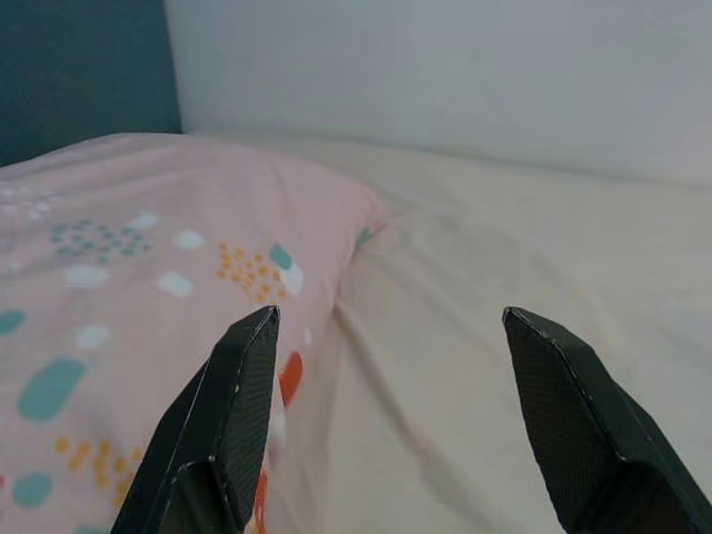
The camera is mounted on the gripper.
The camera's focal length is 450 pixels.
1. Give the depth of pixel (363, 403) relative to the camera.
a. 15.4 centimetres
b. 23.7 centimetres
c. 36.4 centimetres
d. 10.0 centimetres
c
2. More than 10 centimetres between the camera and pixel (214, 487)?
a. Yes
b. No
b
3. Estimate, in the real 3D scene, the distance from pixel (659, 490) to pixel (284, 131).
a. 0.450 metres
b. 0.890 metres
b
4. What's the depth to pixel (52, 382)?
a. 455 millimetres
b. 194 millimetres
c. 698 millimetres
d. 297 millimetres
b
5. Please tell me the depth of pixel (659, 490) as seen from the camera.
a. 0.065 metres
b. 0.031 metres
a
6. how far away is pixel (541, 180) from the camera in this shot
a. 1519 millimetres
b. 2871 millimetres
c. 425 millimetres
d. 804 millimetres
d
